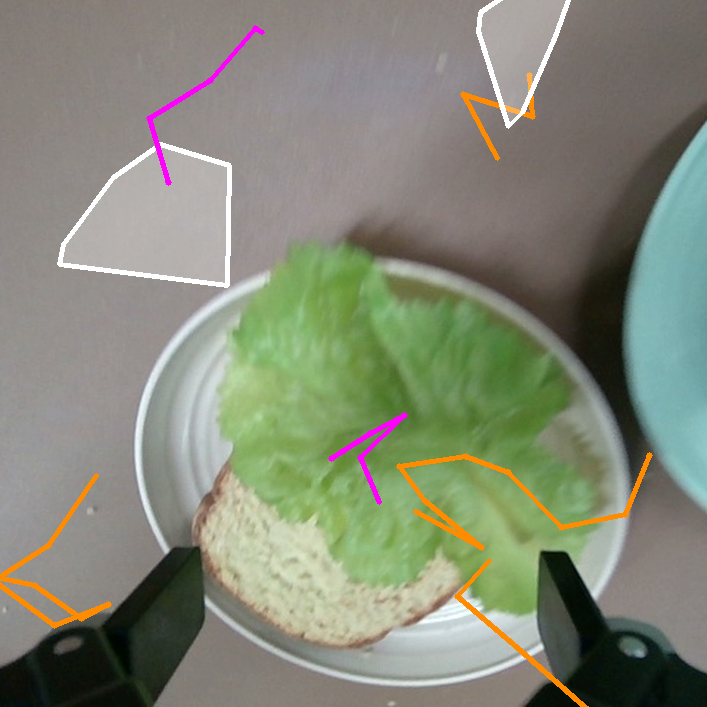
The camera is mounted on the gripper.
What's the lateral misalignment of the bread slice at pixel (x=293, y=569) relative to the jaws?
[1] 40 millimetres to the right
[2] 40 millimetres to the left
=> 2
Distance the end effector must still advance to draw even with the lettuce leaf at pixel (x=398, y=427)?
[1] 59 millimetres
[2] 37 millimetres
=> 2
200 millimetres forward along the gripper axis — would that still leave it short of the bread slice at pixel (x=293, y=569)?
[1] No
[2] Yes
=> 1
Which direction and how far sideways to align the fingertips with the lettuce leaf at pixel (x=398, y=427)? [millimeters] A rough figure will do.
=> 6 millimetres to the right
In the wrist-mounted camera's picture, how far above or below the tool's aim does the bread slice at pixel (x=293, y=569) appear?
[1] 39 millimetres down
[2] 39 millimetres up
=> 1
